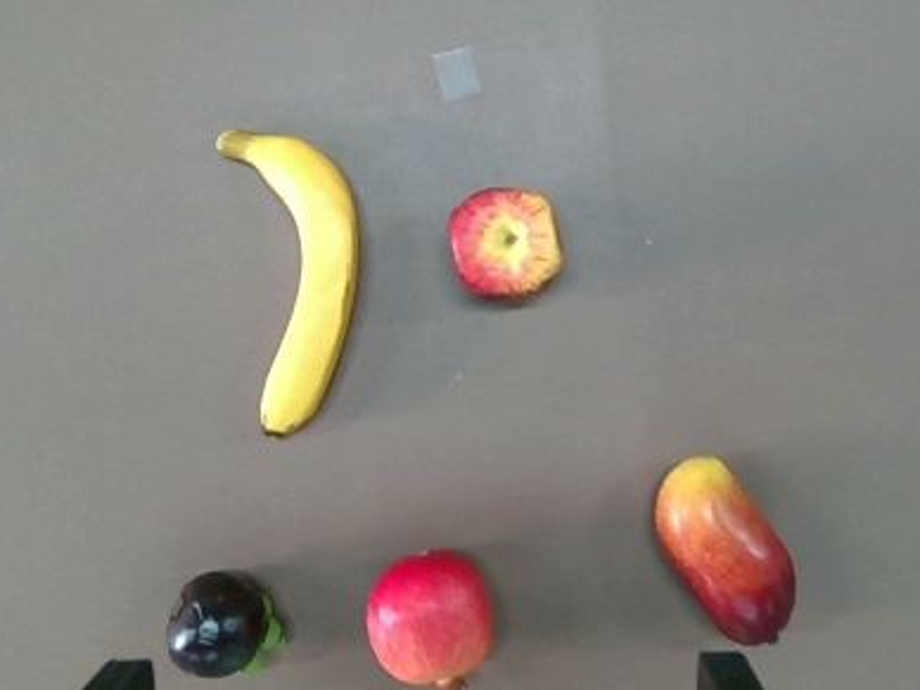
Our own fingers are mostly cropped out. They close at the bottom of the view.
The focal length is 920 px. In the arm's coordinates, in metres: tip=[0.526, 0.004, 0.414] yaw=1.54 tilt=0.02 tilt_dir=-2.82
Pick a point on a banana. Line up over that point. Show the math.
Banana: pixel (302, 176)
Where the gripper would land: (482, 384)
Offset right in the image: about -0.104 m
Offset up in the image: about 0.132 m
Image right, in the arm's axes = (cos(yaw), sin(yaw)) = (cos(1.54), sin(1.54)) = (0.031, 1.000)
Image up, in the arm's axes = (-sin(yaw), cos(yaw)) = (-1.000, 0.031)
Move = offset right * image right + offset up * image up = -0.104 * (0.031, 1.000) + 0.132 * (-1.000, 0.031) = (-0.135, -0.100) m
Goal = tip + move = (0.526, 0.004) + (-0.135, -0.100) = (0.391, -0.096) m
Length of the move = sqrt((-0.135)^2 + (-0.100)^2) = 0.168 m
Already lined up (within 0.02 m)? 0.168 >= 0.02, so no
